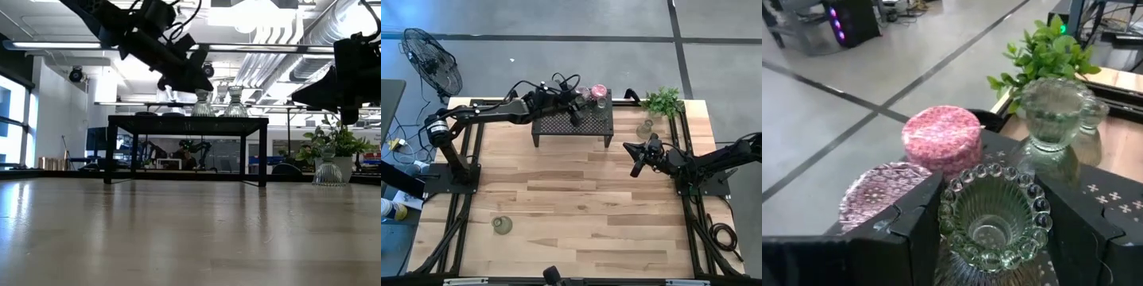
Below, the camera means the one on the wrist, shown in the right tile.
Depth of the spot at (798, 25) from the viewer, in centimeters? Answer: 240.0 centimeters from the camera.
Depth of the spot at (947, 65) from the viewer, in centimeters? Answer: 226.6 centimeters from the camera.
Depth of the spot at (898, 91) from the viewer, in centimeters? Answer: 202.8 centimeters from the camera.
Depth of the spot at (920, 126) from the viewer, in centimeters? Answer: 17.6 centimeters from the camera.
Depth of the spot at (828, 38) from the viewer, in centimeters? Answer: 296.8 centimeters from the camera.
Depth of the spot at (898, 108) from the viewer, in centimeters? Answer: 187.0 centimeters from the camera.
